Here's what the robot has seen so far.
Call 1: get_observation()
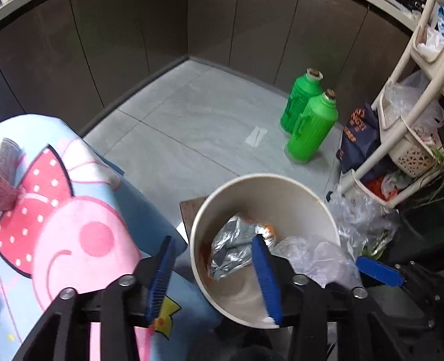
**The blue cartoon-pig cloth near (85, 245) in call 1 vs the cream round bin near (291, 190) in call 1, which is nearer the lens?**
blue cartoon-pig cloth

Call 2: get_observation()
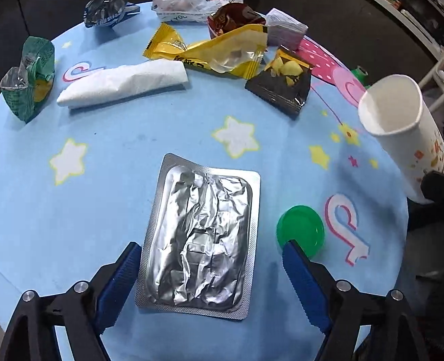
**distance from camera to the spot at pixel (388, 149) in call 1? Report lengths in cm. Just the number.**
45.8

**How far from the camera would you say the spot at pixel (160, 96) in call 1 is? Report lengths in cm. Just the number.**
103.1

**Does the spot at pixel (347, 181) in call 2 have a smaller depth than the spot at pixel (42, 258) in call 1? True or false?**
False

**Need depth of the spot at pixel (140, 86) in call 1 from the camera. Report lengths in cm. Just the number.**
104.5

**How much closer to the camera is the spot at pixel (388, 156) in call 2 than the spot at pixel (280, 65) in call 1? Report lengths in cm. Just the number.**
76.2

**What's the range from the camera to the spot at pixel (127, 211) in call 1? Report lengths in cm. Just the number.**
19.2

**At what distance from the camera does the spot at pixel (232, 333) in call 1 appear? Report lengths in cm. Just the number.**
36.1

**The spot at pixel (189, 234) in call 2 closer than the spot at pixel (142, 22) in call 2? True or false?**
True

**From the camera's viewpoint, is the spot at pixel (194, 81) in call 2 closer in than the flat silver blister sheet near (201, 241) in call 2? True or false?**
False

